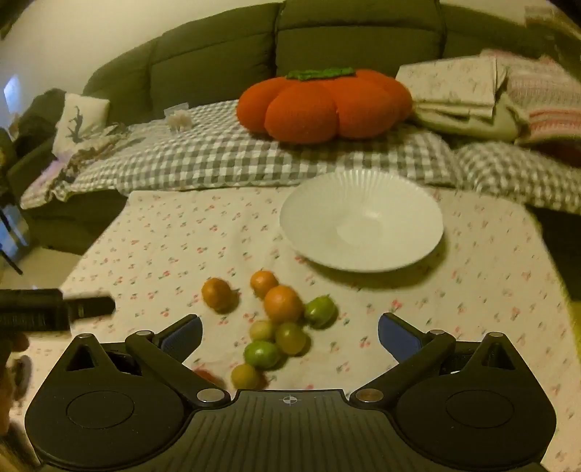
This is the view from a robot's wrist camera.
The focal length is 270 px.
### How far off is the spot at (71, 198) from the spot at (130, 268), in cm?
57.1 cm.

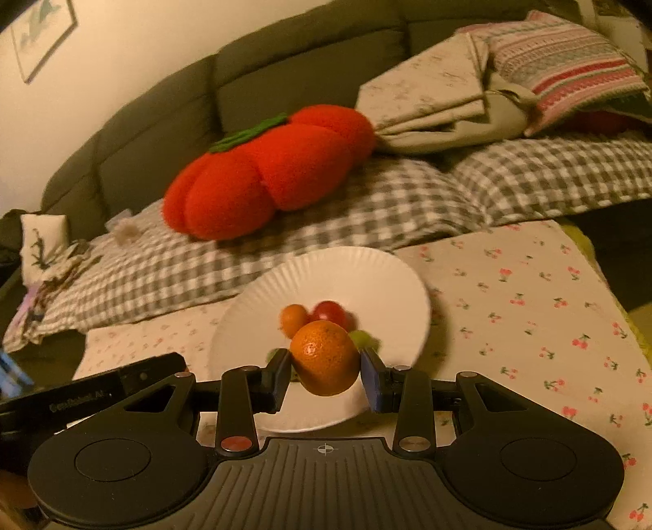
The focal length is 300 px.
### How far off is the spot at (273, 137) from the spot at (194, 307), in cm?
26.6 cm.

